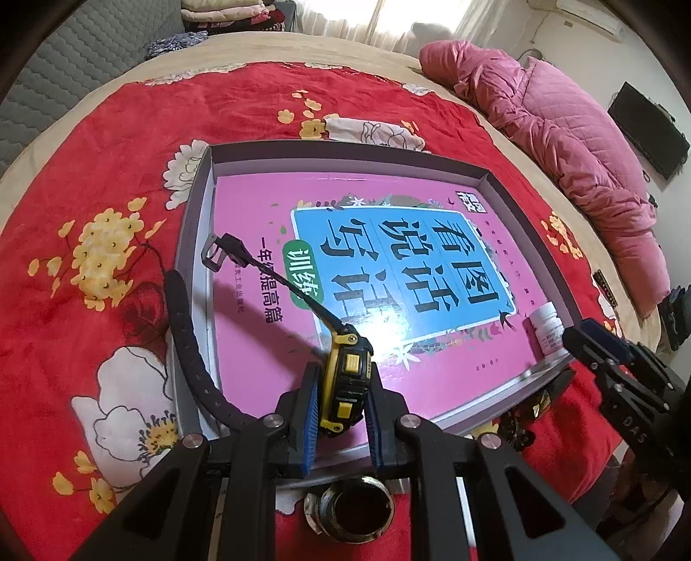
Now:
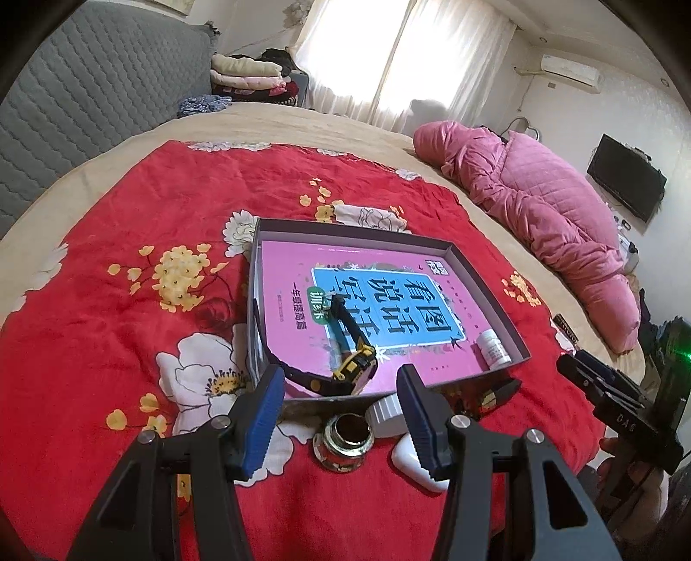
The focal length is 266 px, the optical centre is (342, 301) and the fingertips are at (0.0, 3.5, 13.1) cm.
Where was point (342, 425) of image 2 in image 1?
[343, 512]
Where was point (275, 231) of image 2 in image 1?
[237, 161]
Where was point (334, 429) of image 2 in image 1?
[331, 514]
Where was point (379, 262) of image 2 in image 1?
[395, 194]
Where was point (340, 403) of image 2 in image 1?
[337, 468]
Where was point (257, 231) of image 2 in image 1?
[207, 165]
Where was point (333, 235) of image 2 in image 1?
[325, 157]
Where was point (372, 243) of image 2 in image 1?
[382, 166]
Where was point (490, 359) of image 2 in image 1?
[550, 347]
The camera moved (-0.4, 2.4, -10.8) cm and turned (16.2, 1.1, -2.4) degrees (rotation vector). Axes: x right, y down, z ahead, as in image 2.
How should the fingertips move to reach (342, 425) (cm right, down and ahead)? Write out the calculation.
In image 1: (343, 512)
Lens distortion: too large to triangulate
Estimated depth: about 16.9 cm
Right of the camera: about 0.0 cm
Down from the camera: about 8.5 cm
Offset = (right, down, depth) - fingertips = (0.0, 8.5, 16.9) - (0.0, 3.5, 13.1) = (0.0, 5.0, 3.8) cm
Would closing now pinch that exact spot? no
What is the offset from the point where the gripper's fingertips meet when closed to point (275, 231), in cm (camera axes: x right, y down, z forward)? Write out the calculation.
In image 1: (237, 161)
Lens distortion: too large to triangulate
Estimated depth: about 31.6 cm
Right of the camera: about -8.4 cm
Down from the camera: about -8.8 cm
Offset = (right, down, depth) - fingertips = (-8.4, -8.8, 31.6) - (0.0, 3.5, 13.1) = (-8.4, -12.3, 18.5) cm
Would closing now pinch that exact spot? no
